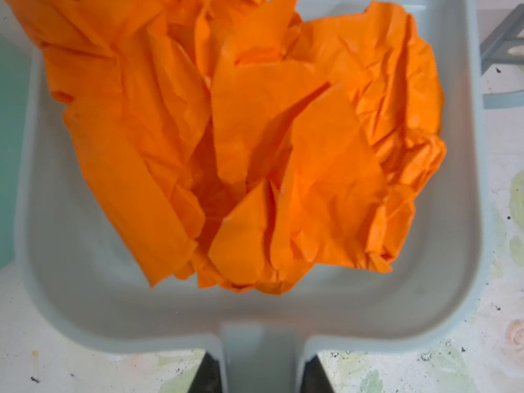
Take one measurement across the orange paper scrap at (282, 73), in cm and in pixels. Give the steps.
Physical size ≈ 11.6 cm
Edge pixels: (80, 164), (410, 16)
Apparent size = √((410 − 80)² + (164 − 16)²) = 362 px
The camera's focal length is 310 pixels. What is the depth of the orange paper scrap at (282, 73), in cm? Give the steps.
Depth = focal length × physical size ÷ apparent size = 310 × 11.6 ÷ 362 = 9.9 cm
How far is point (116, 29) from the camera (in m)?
0.094
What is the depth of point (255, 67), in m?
0.092
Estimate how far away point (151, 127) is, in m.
0.097
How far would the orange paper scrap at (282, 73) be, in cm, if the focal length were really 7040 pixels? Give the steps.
Depth = focal length × physical size ÷ apparent size = 7040 × 11.6 ÷ 362 = 225.6 cm
